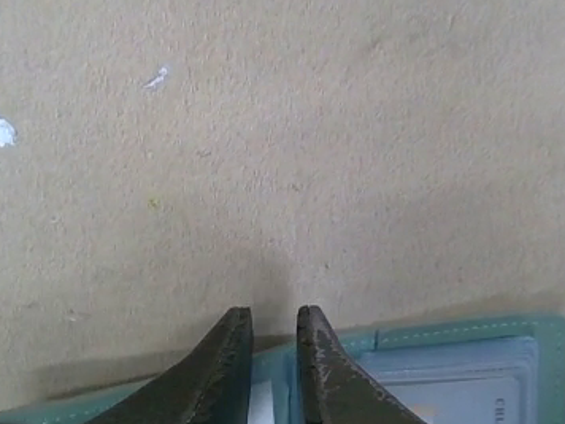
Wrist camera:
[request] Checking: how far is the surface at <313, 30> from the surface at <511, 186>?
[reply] 3 inches
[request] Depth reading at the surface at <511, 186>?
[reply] 7 inches
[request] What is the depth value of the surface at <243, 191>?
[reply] 6 inches
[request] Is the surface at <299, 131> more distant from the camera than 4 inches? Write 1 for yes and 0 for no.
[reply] 1
